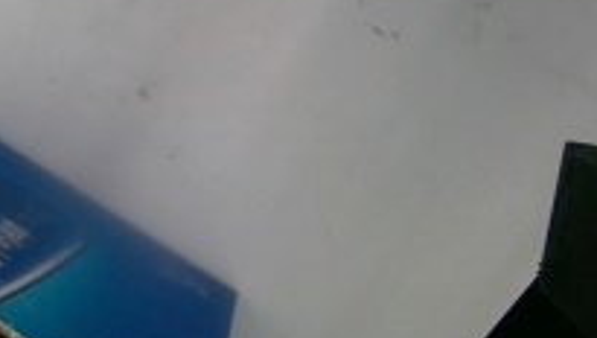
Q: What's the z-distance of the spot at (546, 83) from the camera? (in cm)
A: 38.6 centimetres
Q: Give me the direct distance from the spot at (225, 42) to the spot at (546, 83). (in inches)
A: 7.3 inches
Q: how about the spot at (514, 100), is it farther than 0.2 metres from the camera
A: Yes
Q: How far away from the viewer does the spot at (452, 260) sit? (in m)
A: 0.408 metres
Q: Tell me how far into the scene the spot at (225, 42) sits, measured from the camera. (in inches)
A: 14.7 inches
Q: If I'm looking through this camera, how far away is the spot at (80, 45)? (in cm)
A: 36.9 centimetres
